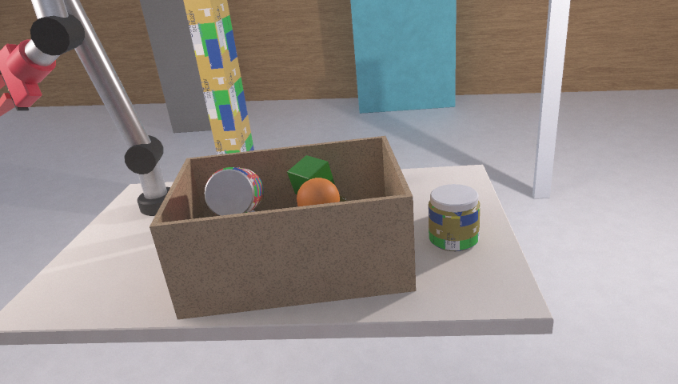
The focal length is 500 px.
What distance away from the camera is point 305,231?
0.74 metres

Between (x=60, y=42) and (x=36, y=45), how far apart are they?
1.64 inches

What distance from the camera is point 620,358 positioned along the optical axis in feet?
5.05

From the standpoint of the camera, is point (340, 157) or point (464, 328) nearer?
point (464, 328)

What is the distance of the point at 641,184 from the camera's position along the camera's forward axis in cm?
250.9

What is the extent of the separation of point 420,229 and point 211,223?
420mm

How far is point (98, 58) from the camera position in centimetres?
98.7

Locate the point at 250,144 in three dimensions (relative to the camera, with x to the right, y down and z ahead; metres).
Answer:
(-0.433, -0.233, 2.456)

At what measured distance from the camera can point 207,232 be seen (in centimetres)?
72.6

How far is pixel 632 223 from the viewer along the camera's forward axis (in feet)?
7.22

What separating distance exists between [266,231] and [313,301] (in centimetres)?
14.5

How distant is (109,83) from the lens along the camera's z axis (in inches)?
39.68

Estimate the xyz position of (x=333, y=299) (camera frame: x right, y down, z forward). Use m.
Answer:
(-0.008, 0.170, 0.794)

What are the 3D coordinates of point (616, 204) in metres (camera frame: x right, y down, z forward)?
(1.303, 0.058, 2.359)

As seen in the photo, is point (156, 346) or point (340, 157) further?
point (156, 346)

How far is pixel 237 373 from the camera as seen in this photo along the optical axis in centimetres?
163.2

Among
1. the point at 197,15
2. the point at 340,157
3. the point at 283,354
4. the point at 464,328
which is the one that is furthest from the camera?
the point at 197,15

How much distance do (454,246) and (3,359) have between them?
1752 mm

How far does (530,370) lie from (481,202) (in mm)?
774

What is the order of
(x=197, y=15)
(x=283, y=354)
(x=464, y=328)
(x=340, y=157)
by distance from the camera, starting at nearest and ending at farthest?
(x=464, y=328) < (x=340, y=157) < (x=283, y=354) < (x=197, y=15)

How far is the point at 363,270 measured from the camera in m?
0.77

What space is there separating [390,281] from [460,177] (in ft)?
1.48
